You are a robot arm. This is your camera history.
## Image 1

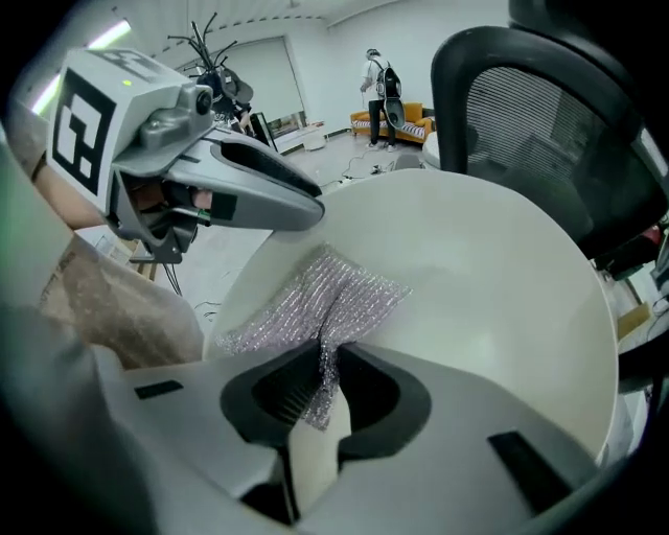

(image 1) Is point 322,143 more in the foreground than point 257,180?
No.
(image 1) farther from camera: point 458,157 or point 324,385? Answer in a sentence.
The more distant is point 458,157.
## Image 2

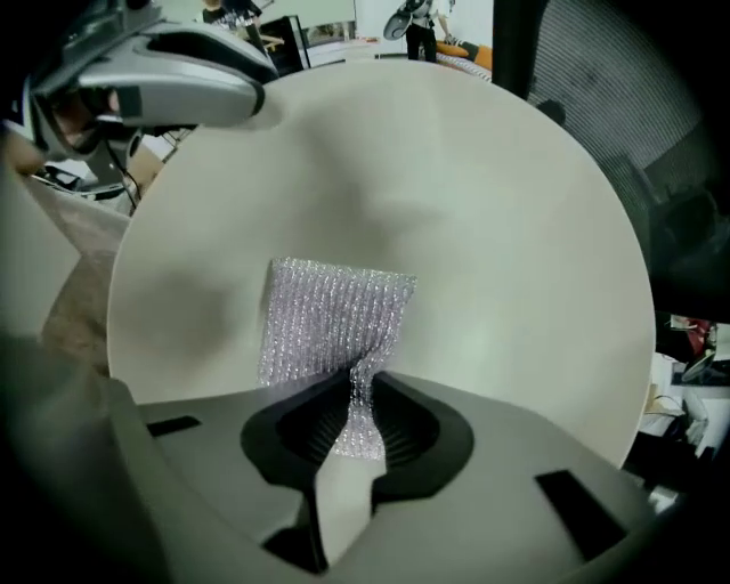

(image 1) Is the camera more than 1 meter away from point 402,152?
Yes.
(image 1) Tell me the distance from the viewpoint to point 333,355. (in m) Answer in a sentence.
I'd say 0.102 meters.
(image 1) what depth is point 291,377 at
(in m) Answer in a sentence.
Its depth is about 0.073 meters.
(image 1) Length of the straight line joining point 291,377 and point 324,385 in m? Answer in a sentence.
It's about 0.043 meters.
